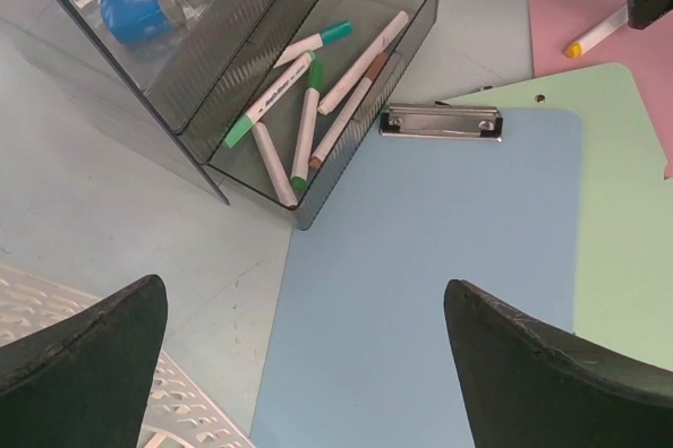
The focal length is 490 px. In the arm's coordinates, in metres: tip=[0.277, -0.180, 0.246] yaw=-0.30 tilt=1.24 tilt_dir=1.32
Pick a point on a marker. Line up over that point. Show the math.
Marker: at (333, 98)
Going straight down, the gripper lands at: (351, 360)
Error right in the image ≈ -0.007 m
Error up in the image ≈ 0.218 m
Image right, in the arm's axes = (cos(yaw), sin(yaw)) = (cos(-0.30), sin(-0.30)) = (0.955, -0.296)
Image up, in the arm's axes = (-sin(yaw), cos(yaw)) = (0.296, 0.955)
Move = error right * image right + error up * image up = -0.007 * (0.955, -0.296) + 0.218 * (0.296, 0.955) = (0.058, 0.210) m
Target = tip + move = (0.277, -0.180) + (0.058, 0.210) = (0.335, 0.030) m
Distance to move = sqrt(0.058^2 + 0.210^2) = 0.218 m
Lined up before the move (within 0.02 m)? 0.218 >= 0.02, so no
